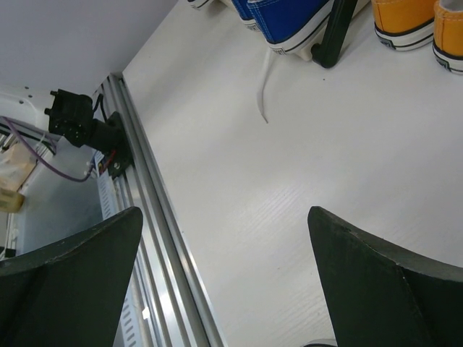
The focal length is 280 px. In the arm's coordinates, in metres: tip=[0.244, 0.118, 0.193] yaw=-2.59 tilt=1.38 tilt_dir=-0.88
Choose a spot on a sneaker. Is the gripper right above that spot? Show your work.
Sneaker: at (404, 22)
Spot straight below the gripper: (330, 262)
Error right in the image: about 0.122 m
Error up in the image: about 0.214 m
Image right, in the arm's axes = (cos(yaw), sin(yaw)) = (cos(-2.59), sin(-2.59)) = (-0.852, -0.524)
Image up, in the arm's axes = (-sin(yaw), cos(yaw)) = (0.524, -0.852)
Move = error right * image right + error up * image up = 0.122 * (-0.852, -0.524) + 0.214 * (0.524, -0.852) = (0.008, -0.246) m
Target = tip + move = (0.244, 0.118) + (0.008, -0.246) = (0.252, -0.128) m
Distance to move = sqrt(0.008^2 + (-0.246)^2) = 0.246 m
Lined up (within 0.02 m)? 0.246 >= 0.02, so no
